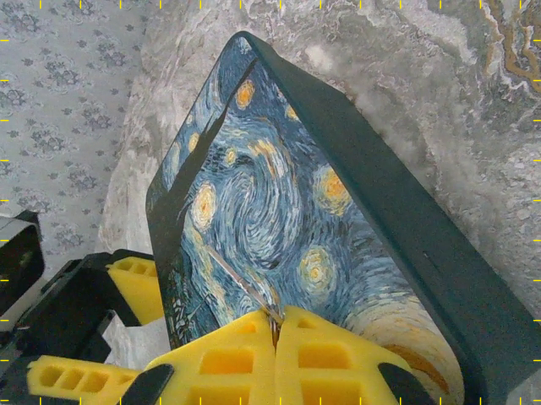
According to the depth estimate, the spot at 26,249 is seven inches from the camera.
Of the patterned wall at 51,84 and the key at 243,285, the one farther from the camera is the patterned wall.
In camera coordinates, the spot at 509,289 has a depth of five inches.
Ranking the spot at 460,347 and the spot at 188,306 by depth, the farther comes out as the spot at 188,306.
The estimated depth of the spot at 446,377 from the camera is three inches.
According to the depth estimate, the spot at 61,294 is eight inches from the camera.
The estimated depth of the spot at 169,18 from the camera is eighteen inches.
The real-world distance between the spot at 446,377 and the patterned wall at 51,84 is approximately twenty-six inches.
